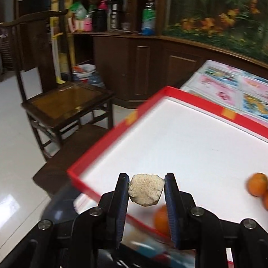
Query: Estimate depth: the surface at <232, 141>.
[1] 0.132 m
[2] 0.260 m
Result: [2]
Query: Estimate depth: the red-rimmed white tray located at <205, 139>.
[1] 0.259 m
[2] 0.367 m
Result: [1]
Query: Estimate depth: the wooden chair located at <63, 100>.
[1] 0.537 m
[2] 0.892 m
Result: [2]
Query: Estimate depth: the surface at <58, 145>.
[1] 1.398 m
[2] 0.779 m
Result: [2]
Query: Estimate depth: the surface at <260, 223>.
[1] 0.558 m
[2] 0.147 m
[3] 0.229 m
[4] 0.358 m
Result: [2]
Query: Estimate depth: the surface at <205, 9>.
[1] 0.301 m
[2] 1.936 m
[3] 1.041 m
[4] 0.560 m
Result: [3]
